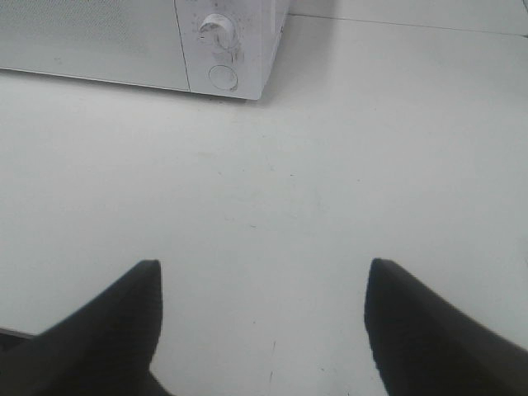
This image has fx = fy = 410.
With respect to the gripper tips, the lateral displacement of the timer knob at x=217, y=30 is 41 millimetres left.
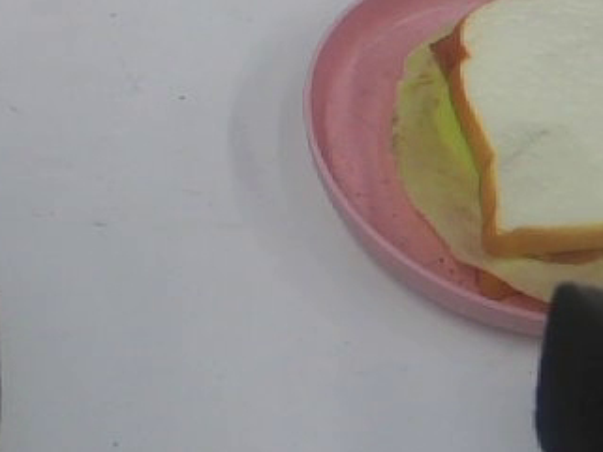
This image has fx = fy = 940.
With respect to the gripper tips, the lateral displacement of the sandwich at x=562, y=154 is 123 millimetres right.
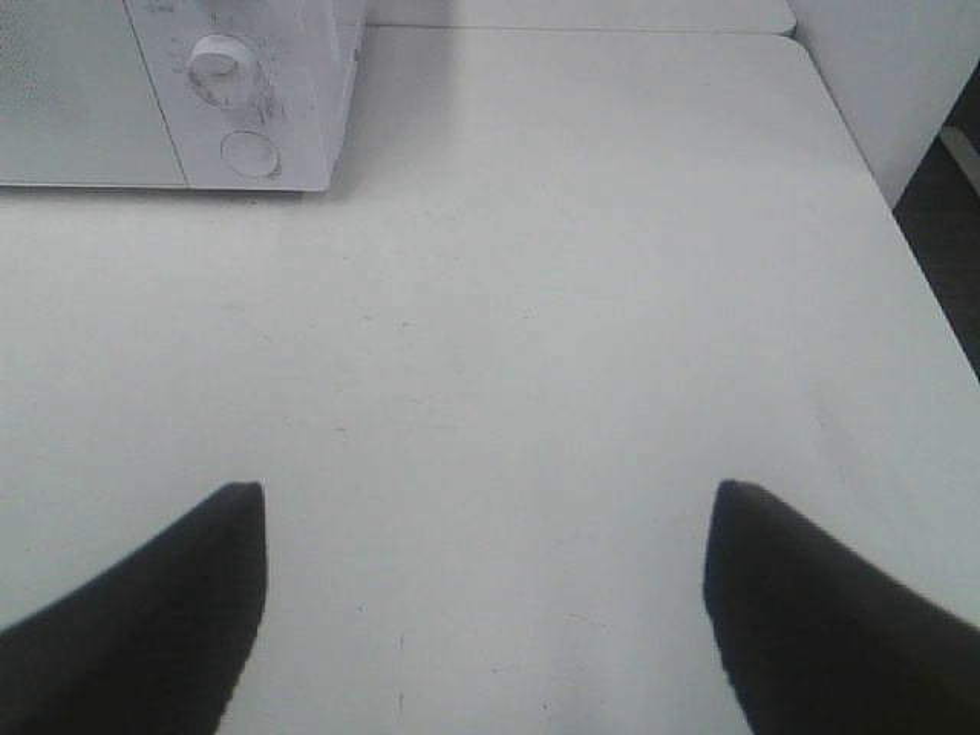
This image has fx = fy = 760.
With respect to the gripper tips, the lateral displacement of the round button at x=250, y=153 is 143 millimetres left.
